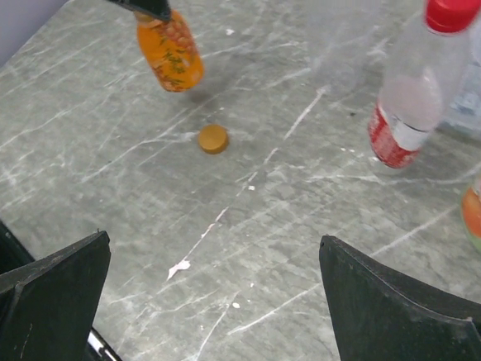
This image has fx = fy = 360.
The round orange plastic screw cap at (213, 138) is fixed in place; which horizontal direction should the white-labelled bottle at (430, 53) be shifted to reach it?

left

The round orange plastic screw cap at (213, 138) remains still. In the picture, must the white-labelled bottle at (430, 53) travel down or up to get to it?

down

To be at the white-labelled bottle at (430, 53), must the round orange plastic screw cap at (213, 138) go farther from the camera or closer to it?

closer

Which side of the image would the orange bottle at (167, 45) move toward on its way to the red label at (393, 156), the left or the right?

right

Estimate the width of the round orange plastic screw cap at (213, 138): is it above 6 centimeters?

no

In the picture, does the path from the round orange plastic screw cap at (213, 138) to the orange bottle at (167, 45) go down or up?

up

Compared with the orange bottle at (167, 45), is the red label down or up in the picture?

down

